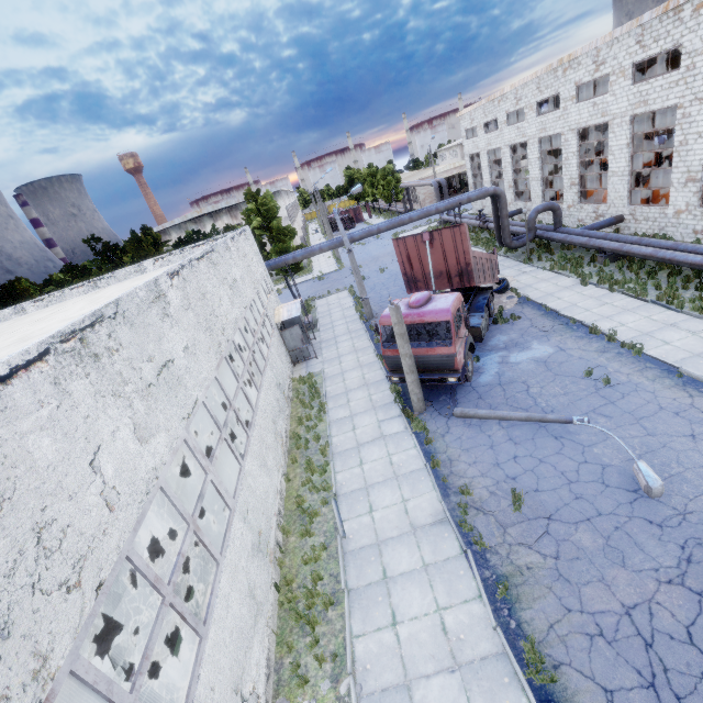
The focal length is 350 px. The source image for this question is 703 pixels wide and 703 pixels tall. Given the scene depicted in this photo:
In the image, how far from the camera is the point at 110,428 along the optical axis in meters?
5.32

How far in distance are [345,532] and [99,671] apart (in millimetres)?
6796

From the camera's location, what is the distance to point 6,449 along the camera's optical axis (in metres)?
3.78

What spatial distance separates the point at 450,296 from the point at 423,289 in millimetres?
2972

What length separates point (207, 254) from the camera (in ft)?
40.4

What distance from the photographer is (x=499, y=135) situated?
33.8 meters

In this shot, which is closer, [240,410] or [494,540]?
[494,540]

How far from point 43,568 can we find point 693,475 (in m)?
12.6

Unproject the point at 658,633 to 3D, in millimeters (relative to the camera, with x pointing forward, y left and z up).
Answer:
(6316, -5517, -5063)

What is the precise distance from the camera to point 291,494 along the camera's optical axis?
1195 cm

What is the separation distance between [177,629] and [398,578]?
5790 millimetres

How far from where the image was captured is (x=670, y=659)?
5.99m

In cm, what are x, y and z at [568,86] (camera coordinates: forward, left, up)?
(2416, -1491, 1823)

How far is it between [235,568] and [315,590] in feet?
7.77

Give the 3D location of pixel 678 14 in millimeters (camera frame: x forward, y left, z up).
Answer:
(16688, -15514, 15983)

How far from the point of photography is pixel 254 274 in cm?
1875

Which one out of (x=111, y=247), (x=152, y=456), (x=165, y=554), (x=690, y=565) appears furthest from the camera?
(x=111, y=247)

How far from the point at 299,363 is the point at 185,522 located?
14.5 metres

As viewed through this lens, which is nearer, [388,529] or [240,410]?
[388,529]

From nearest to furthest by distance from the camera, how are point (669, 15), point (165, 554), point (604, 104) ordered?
1. point (165, 554)
2. point (669, 15)
3. point (604, 104)

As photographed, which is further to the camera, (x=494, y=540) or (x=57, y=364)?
(x=494, y=540)

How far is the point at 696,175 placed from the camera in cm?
1816

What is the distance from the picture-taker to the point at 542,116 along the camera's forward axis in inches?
1083
